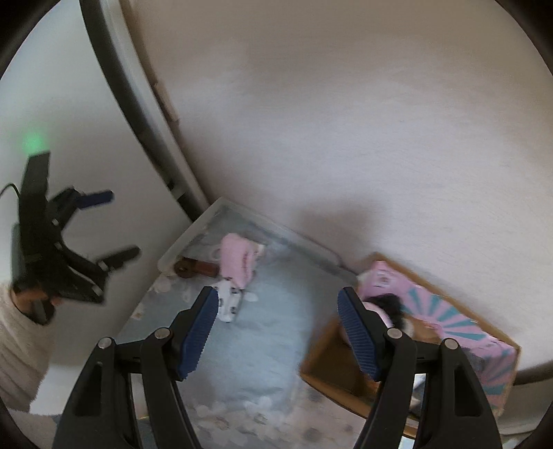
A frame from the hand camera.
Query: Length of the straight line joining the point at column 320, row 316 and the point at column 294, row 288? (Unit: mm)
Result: 65 mm
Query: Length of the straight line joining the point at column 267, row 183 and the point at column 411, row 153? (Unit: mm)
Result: 205 mm
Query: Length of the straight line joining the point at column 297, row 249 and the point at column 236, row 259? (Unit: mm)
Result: 110 mm
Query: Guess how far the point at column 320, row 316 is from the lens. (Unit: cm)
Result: 30.6 cm
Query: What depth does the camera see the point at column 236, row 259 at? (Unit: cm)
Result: 34.6 cm
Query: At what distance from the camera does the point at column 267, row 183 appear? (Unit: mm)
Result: 303 mm
